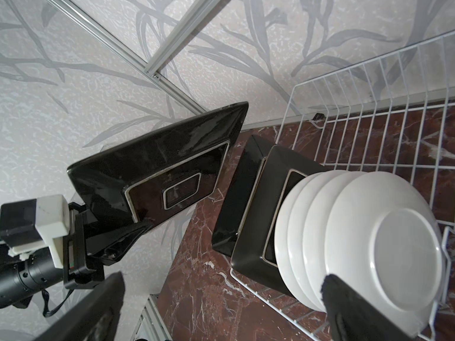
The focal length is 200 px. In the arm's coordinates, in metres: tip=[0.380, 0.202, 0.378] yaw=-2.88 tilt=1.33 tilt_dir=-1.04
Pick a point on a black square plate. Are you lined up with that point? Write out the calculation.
Black square plate: pixel (164, 161)
Where the gripper would land if lowered vertically: (406, 335)
Gap right in the image ≈ -0.076 m
Gap up in the image ≈ 0.125 m
Image right, in the arm's axes = (cos(yaw), sin(yaw)) = (cos(-2.88), sin(-2.88)) = (-0.966, -0.259)
Image up, in the arm's axes = (-sin(yaw), cos(yaw)) = (0.259, -0.966)
Move = gap right × image right + gap up × image up = -0.076 × (-0.966, -0.259) + 0.125 × (0.259, -0.966) = (0.106, -0.101) m
New position = tip + move = (0.380, 0.202) + (0.106, -0.101) = (0.486, 0.101) m
Distance to move = √(0.106² + (-0.101)²) = 0.146 m
Lined up (within 0.02 m)? 0.146 ≥ 0.02, so no
